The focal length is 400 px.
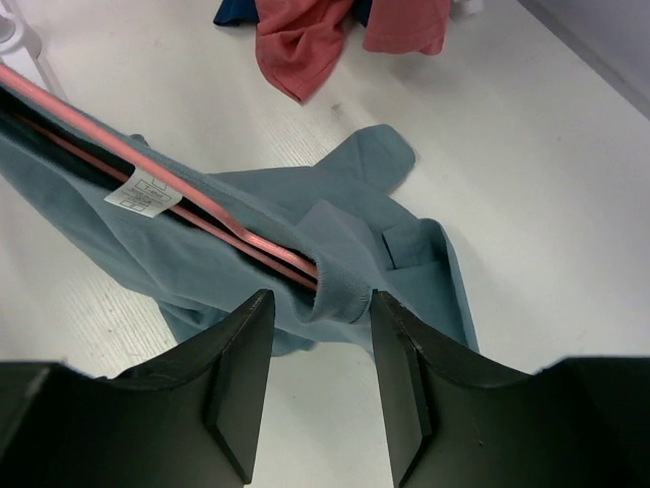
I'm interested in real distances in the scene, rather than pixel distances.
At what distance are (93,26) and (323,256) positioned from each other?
525 mm

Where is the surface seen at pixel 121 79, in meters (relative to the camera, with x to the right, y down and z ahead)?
(-0.239, -0.194, 0.473)

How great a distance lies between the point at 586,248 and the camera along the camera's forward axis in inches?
15.83

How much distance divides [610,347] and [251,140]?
42.0cm

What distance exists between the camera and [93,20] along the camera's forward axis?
495 millimetres

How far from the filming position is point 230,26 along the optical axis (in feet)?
1.584

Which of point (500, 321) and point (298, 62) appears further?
point (298, 62)

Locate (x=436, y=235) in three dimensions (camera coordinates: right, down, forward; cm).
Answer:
(11.0, -0.7, 38.2)

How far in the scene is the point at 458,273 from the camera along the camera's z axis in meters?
0.378

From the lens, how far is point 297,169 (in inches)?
16.76

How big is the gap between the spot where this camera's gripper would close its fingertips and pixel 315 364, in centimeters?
25.8

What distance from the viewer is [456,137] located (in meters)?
0.437

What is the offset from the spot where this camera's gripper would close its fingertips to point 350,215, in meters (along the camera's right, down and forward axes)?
(0.029, -0.047, 0.242)

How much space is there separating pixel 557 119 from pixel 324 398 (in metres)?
0.387

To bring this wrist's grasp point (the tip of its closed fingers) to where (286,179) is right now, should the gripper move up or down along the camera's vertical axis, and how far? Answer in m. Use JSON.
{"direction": "up", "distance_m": 0.086}

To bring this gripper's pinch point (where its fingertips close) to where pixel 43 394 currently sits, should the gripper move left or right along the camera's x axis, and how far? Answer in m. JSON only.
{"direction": "left", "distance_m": 0.025}

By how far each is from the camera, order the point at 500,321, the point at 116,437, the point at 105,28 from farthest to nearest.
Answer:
the point at 105,28, the point at 500,321, the point at 116,437

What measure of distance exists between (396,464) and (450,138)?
1.285 ft

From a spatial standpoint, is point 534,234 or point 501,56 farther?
point 501,56

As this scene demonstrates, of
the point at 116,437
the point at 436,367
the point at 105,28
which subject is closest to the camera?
the point at 116,437

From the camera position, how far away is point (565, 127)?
43.4cm

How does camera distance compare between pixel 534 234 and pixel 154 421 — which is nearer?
pixel 154 421

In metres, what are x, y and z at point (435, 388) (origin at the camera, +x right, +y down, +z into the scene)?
(0.019, 0.025, 0.067)

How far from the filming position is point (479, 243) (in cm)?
40.8

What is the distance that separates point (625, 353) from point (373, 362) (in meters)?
0.240

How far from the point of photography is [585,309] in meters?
0.388

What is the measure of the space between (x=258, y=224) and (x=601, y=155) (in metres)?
0.436
